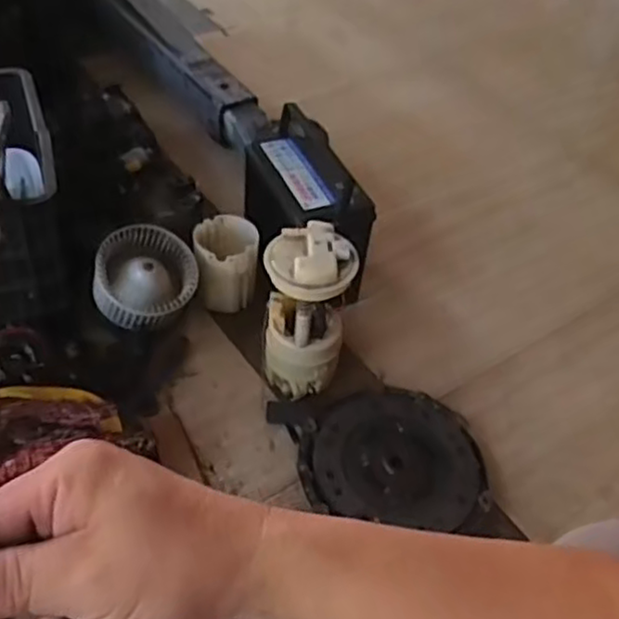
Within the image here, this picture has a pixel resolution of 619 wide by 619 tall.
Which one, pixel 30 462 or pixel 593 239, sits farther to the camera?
pixel 593 239

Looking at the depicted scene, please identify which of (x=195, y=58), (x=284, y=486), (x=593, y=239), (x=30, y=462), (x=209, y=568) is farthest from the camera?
(x=195, y=58)

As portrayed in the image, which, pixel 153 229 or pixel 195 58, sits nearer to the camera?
pixel 153 229

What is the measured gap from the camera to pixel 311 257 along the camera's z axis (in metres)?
0.915

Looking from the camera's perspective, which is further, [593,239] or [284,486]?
[593,239]

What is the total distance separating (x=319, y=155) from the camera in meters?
1.120

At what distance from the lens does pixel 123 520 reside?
0.263 m

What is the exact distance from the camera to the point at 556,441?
1.059m

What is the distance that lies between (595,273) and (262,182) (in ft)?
2.215

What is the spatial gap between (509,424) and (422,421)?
15.9cm

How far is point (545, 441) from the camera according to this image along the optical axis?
3.475 ft

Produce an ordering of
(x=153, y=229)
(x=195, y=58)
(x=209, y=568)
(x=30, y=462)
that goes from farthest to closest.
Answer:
(x=195, y=58) → (x=153, y=229) → (x=30, y=462) → (x=209, y=568)

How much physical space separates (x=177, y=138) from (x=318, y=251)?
0.802 metres

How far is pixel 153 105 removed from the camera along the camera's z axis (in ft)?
5.421

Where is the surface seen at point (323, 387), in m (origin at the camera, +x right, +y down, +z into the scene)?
(0.020, 0.114, 1.045)

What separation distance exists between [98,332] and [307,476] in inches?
16.07

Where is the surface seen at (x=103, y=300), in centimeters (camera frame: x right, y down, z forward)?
(-29.7, -1.3, 102.5)

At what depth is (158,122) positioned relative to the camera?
5.318 feet

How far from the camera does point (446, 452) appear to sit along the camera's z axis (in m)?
0.956

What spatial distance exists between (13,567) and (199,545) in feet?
0.221

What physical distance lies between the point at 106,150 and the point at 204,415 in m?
0.514

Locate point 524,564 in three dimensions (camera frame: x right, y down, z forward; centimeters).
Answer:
(8.8, 10.5, 29.3)

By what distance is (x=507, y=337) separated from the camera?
3.993ft
